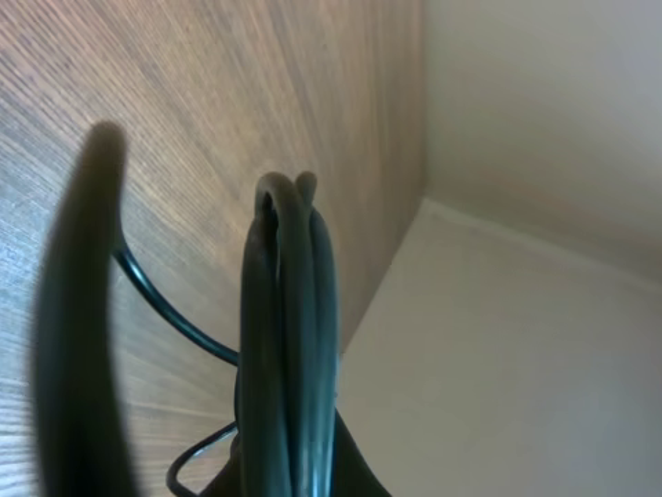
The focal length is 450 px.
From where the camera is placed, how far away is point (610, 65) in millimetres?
489

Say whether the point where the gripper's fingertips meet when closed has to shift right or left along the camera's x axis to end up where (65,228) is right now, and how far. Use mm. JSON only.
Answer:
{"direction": "left", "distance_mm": 130}

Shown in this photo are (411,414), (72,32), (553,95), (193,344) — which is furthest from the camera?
(411,414)

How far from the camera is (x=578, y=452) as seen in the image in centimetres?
72.6

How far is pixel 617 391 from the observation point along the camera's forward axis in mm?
751

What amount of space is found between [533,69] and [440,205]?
15.45 inches

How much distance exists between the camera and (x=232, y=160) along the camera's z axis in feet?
1.06

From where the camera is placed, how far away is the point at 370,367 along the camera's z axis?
0.83 meters

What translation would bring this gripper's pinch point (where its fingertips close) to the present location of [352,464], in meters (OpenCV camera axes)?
(0.010, -0.004, -0.033)

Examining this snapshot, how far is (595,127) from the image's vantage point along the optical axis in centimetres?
57.2

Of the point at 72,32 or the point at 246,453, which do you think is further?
the point at 72,32

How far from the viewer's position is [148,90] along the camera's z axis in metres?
0.23

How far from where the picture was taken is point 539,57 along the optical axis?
0.52m

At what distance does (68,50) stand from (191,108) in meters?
0.08

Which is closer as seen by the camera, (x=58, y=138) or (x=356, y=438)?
(x=58, y=138)

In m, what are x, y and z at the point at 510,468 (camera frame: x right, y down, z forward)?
(0.289, 0.354, 0.731)

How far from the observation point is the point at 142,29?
21.7 cm

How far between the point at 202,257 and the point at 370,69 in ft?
0.89

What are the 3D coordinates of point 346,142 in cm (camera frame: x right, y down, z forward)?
(1.6, -11.4, 48.7)

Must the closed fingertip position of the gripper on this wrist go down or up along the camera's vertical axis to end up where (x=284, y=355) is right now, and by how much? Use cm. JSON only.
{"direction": "up", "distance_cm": 1.7}

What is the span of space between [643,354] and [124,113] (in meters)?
0.86

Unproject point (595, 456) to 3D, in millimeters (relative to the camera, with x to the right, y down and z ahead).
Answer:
(414, 326, 721)

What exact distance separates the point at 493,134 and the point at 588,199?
18.3 cm

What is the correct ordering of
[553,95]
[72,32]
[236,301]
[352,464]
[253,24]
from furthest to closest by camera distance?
[553,95]
[236,301]
[253,24]
[72,32]
[352,464]

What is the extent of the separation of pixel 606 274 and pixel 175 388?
77.2 cm

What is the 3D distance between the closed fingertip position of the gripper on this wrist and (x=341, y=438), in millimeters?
26

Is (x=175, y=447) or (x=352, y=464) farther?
(x=175, y=447)
